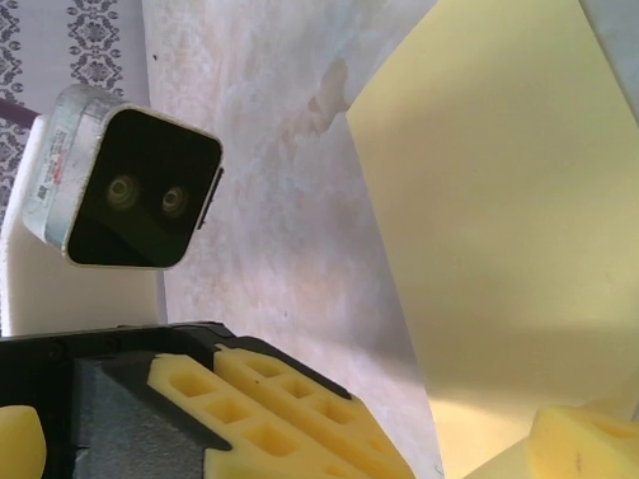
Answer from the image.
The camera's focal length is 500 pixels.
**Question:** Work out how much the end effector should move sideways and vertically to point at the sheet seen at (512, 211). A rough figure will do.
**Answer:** Jog 6 centimetres right and 2 centimetres up.

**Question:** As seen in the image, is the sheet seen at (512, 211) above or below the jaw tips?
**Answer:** The sheet seen at (512, 211) appears above the jaw tips in the image.

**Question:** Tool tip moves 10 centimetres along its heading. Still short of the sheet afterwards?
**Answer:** No

